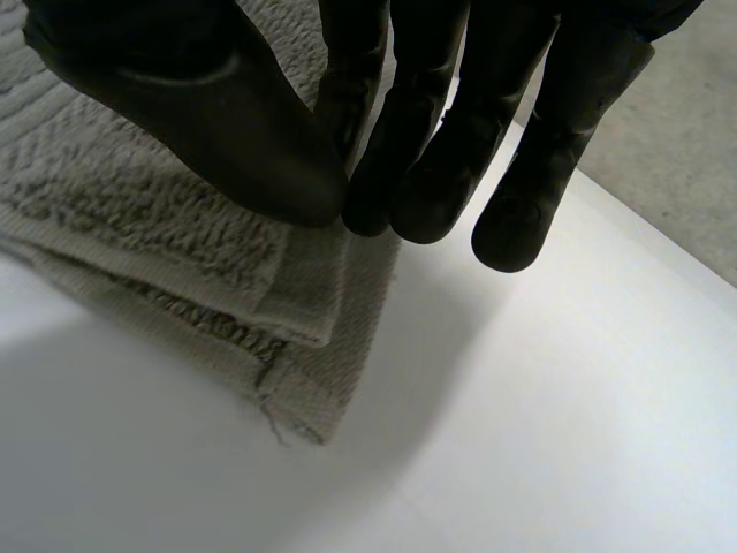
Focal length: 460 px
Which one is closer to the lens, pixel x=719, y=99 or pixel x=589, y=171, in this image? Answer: pixel x=719, y=99
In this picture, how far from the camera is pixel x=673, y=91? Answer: approximately 0.481 m
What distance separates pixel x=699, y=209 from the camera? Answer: approximately 0.496 m
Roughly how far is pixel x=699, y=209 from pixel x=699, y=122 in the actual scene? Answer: approximately 0.092 m
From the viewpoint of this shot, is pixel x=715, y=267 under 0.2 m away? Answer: no
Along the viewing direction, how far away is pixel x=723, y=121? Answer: approximately 0.465 m
